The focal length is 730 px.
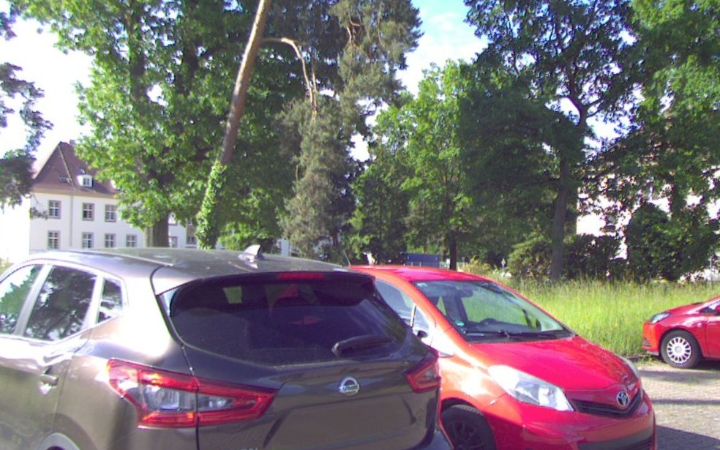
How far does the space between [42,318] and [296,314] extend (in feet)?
4.23

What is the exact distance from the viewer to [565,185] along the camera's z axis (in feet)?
116

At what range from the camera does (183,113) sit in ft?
97.5

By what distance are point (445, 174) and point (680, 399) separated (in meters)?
52.8

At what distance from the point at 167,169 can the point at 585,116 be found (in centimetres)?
1986

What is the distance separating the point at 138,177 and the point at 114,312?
2868 centimetres

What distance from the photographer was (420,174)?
189 ft

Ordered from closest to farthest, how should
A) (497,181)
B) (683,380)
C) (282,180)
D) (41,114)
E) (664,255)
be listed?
(683,380) < (282,180) < (497,181) < (41,114) < (664,255)

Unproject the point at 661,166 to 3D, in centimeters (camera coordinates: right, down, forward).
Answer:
(1302, -243, 3163)

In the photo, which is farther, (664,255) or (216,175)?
(664,255)

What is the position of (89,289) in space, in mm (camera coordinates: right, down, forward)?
(-1274, 294, 3405)

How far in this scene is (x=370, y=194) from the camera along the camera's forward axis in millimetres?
57169

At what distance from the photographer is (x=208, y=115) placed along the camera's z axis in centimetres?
3256

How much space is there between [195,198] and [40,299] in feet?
87.8

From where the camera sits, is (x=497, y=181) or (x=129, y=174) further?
(x=497, y=181)

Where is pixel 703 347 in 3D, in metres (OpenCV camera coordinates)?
(5.45, 1.88, 11.44)

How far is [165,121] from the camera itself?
1132 inches

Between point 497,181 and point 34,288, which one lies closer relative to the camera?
point 34,288

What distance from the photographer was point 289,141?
92.6ft

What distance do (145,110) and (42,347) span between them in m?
26.7

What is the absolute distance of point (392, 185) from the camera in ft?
187

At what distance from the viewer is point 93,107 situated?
3195 centimetres

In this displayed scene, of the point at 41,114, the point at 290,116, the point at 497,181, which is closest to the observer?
the point at 290,116
